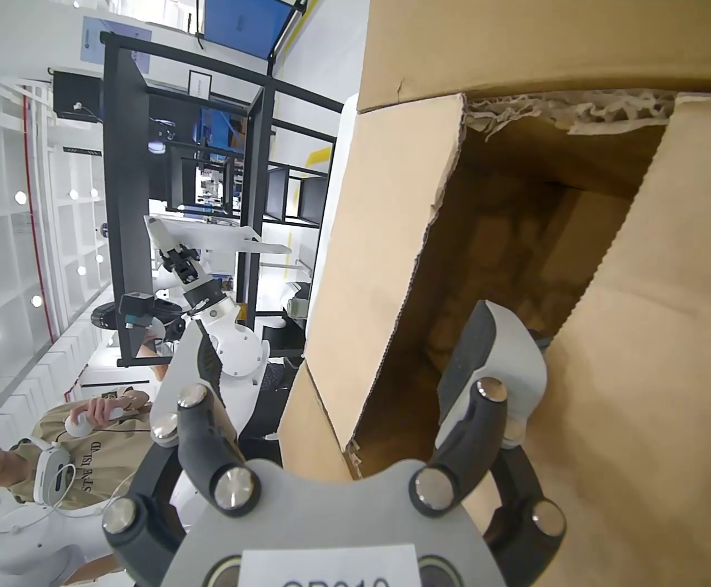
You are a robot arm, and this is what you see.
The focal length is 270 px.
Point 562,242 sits 21.1 centimeters from the camera.
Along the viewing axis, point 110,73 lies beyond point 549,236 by 29.3 centimeters.
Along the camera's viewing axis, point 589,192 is 19.1 centimeters out.
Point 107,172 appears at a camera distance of 57.6 centimeters.
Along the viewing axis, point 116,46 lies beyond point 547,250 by 27.9 centimeters.
